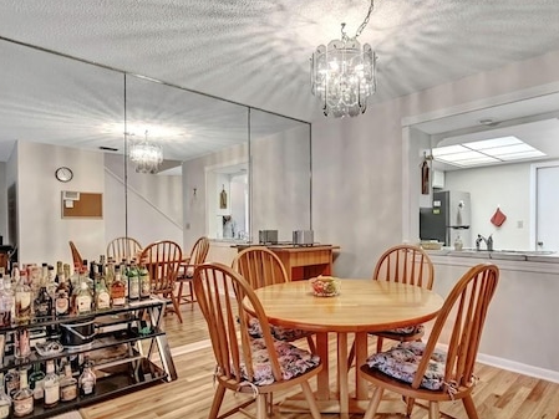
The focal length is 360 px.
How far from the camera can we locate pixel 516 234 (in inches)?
204

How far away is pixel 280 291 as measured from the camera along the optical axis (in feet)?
6.93

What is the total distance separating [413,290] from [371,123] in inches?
79.5

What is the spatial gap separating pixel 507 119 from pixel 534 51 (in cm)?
87

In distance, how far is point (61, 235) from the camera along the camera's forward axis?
8.72 feet

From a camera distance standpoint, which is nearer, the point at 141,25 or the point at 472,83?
the point at 141,25

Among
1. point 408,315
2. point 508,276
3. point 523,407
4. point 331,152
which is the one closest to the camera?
point 408,315

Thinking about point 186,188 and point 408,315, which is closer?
point 408,315

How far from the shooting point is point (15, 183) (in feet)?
8.34

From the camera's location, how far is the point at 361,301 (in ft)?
5.86

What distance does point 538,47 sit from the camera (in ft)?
7.73

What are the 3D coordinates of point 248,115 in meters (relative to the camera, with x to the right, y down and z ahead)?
(-0.31, -0.97, 3.79)

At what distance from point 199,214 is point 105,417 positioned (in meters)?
1.80

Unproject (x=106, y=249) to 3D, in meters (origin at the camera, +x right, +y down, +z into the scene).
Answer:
(-1.32, 0.31, 2.82)

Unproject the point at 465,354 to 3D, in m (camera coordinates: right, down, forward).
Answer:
(0.75, 0.59, 1.36)

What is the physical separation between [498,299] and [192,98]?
3.07m

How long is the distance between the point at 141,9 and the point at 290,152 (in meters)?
2.31

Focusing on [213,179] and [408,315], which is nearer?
[408,315]

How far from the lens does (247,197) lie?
3801 millimetres

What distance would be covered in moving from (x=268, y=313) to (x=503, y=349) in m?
2.09

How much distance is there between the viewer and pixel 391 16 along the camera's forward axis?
206 centimetres

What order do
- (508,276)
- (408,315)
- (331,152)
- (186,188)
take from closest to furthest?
1. (408,315)
2. (508,276)
3. (186,188)
4. (331,152)

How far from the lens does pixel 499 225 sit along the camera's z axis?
5373 mm
